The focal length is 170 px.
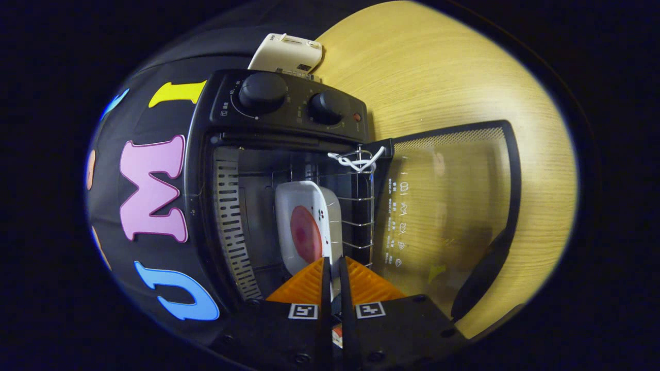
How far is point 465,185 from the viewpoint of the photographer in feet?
0.367

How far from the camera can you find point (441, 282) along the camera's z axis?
11.4 cm

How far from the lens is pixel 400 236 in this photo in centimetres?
15.8

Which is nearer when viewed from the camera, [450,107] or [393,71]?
[450,107]

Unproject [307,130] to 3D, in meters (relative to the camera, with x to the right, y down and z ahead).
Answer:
(-0.021, -0.049, 0.116)

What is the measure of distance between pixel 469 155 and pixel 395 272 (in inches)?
6.29

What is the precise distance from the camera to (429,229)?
0.446 ft

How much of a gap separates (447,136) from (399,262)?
0.157 meters

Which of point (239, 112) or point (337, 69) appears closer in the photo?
point (239, 112)

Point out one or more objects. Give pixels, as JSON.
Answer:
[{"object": "wire rack", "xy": [357, 206]}, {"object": "black toaster oven", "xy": [289, 111]}, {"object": "white dish", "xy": [301, 203]}, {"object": "wooden table", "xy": [438, 77]}, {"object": "white cord", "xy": [356, 164]}]

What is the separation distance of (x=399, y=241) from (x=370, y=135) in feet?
0.470

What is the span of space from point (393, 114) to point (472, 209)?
142 millimetres

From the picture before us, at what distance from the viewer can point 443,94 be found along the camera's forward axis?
0.382 feet

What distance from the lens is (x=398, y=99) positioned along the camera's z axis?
157 mm

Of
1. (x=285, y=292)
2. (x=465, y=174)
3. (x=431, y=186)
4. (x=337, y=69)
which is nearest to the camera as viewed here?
(x=285, y=292)

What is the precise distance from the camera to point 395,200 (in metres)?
0.164

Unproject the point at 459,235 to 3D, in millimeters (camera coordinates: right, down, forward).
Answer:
(112, 50, 112)

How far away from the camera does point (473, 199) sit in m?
0.106
